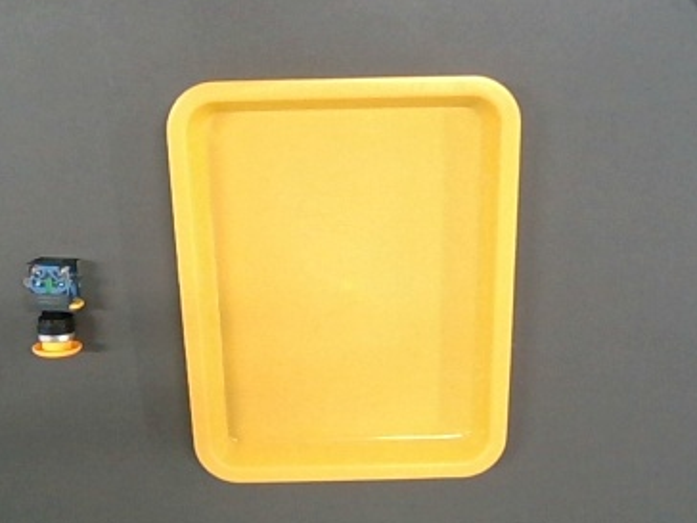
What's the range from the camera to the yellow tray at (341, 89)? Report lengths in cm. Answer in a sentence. The yellow tray at (341, 89) has a depth from the camera of 55.1 centimetres.
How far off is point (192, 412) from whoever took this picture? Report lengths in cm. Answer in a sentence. In this image, the depth of point (192, 412) is roughly 61.8 centimetres.
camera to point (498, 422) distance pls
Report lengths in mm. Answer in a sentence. The estimated depth of point (498, 422) from the camera is 627 millimetres.
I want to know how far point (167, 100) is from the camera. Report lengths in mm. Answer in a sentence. Point (167, 100) appears at a camera distance of 579 millimetres.
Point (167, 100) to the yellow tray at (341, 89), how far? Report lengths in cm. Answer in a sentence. In the real scene, point (167, 100) and the yellow tray at (341, 89) are separated by 13.9 centimetres, point to point.
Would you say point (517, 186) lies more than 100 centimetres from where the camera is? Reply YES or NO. NO
